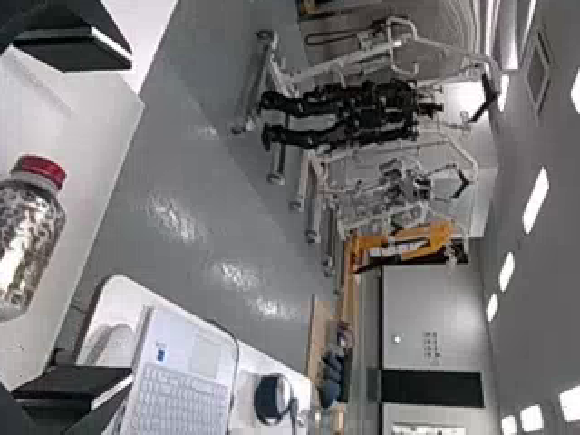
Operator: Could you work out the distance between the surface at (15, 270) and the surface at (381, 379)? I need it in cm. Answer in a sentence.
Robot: The segment joining the surface at (15, 270) and the surface at (381, 379) has a length of 873.2cm.
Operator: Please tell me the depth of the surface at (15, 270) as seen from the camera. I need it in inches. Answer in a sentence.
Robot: The estimated depth of the surface at (15, 270) from the camera is 12.4in.
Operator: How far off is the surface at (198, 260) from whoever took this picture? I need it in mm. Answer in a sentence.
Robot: Seen from the camera, the surface at (198, 260) lies at a depth of 2243mm.
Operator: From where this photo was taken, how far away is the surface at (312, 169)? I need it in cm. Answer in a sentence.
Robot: The surface at (312, 169) has a depth from the camera of 434.5cm.
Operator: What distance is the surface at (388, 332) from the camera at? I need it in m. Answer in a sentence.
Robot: Along the camera's viewing axis, the surface at (388, 332) is 8.438m out.
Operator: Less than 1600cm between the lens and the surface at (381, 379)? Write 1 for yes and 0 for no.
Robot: 1
